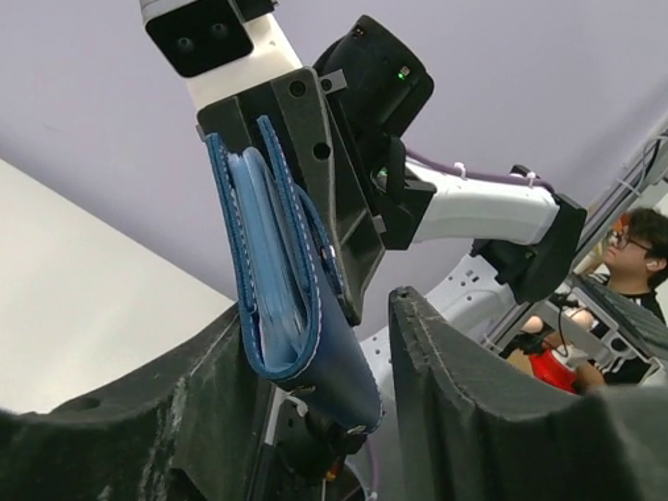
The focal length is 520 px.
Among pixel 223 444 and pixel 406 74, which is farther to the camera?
pixel 406 74

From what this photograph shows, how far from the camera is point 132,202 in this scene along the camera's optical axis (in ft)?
2.706

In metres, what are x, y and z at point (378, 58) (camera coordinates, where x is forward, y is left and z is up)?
(0.323, -0.029, 0.122)

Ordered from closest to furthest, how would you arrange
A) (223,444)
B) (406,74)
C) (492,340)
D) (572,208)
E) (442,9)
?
(223,444)
(406,74)
(572,208)
(442,9)
(492,340)

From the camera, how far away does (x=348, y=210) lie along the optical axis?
0.873 feet

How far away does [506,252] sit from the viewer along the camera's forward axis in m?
0.551

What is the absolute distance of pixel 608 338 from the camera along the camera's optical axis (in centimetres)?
84.9

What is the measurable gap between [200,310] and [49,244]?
0.222m

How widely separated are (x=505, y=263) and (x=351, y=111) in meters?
0.303

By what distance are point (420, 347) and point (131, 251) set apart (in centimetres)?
77.3

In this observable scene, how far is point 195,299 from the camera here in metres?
0.797

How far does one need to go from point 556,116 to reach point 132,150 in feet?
2.141

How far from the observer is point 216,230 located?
2.753 feet

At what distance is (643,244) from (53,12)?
1609 mm

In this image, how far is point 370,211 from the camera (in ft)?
0.982

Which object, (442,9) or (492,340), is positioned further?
(492,340)

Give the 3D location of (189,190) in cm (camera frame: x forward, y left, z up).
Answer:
(81.7, 22.7, 9.5)

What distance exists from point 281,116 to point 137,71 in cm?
60.9

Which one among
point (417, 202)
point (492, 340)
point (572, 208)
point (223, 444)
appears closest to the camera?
point (223, 444)

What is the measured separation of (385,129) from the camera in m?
0.348

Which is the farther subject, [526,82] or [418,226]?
[526,82]

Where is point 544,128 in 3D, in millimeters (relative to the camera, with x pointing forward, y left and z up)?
(774, -325, 188)

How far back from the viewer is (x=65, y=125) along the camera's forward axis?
0.784 m
